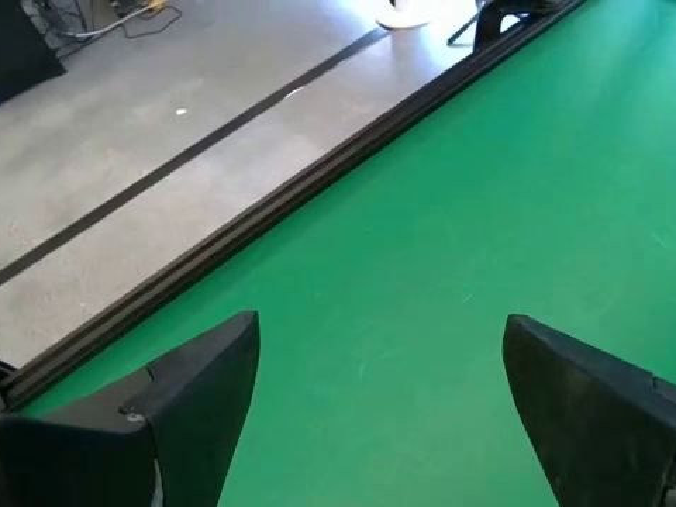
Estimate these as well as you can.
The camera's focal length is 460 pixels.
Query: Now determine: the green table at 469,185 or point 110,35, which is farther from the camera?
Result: Point 110,35
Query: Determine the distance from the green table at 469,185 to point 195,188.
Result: 146.6 centimetres
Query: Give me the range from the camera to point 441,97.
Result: 47.9 centimetres
